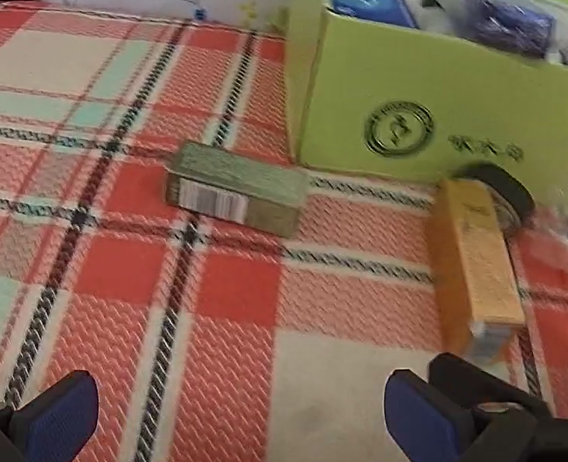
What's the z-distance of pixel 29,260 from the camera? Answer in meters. 0.226
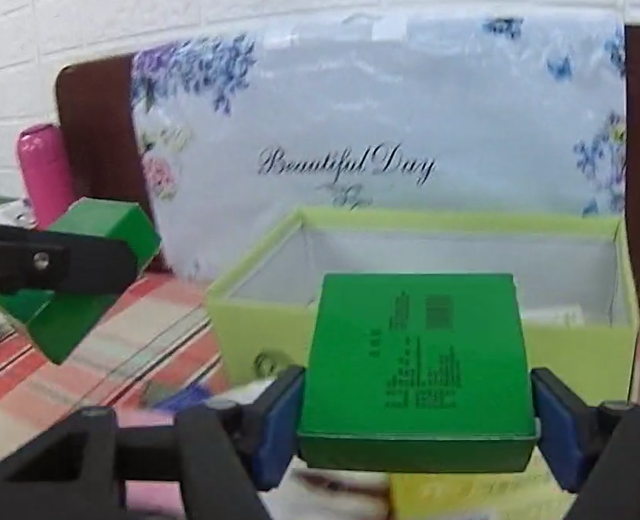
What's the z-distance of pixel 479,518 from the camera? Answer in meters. 0.249
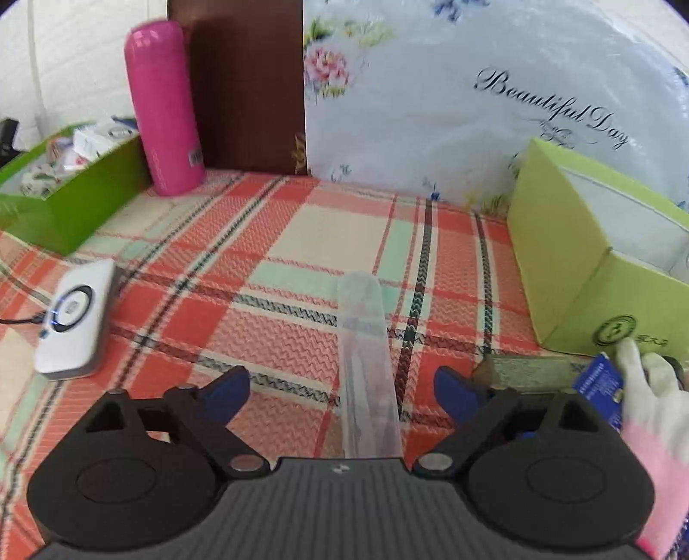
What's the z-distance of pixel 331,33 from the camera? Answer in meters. 0.212
